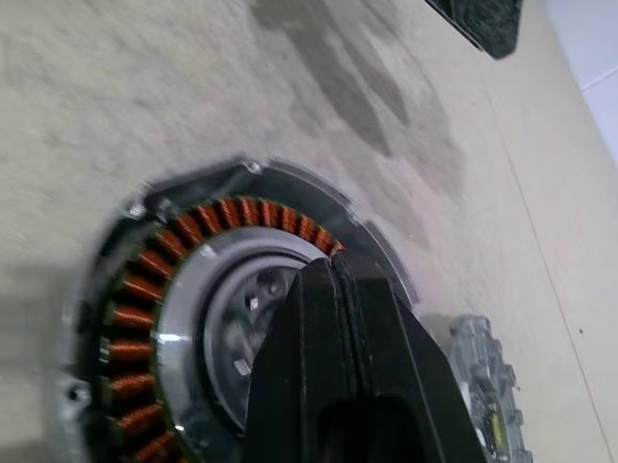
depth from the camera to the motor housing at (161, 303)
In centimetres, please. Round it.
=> 8
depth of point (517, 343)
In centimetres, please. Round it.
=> 22
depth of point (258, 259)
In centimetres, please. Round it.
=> 10
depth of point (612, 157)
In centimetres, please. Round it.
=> 56
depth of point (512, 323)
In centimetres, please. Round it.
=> 22
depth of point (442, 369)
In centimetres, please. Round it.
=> 7
